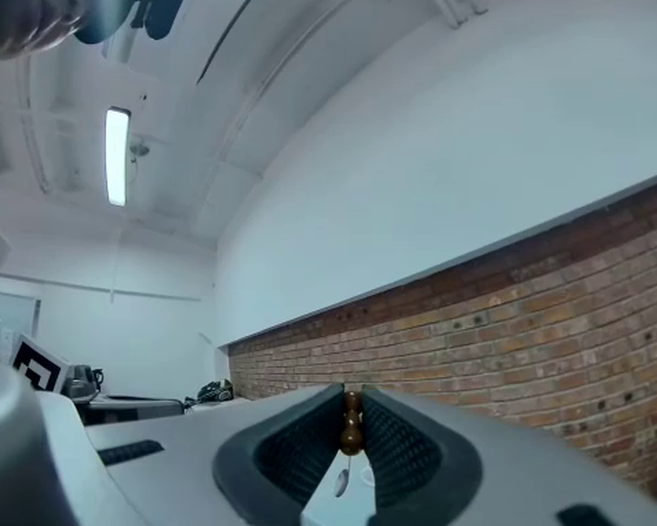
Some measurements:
I wonder if the surface at (186, 175) is further away from the camera than the surface at (266, 376).
yes
Would you say the surface at (225, 265) or the surface at (482, 132) is farther from the camera?
Depth comparison of the surface at (225, 265) and the surface at (482, 132): the farther is the surface at (225, 265).
Quick one: depth of the surface at (437, 299)? Measure in m. Roughly is fine.
The surface at (437, 299) appears at a camera distance of 0.8m.
I'd like the distance from the camera to the surface at (353, 167). Measure in m. Roughly is fine.
From the lens, the surface at (353, 167) is about 1.1m away.
Find the distance between the surface at (205, 338) and the camera. Measure in m. Roughly is fine.
Measured from the camera, the surface at (205, 338) is 2.7m away.
Can you measure the surface at (205, 338) to the surface at (353, 167)? Measure in m. Roughly is fine.
A string stretched from the surface at (205, 338) to the surface at (353, 167) would measure 2.9m.
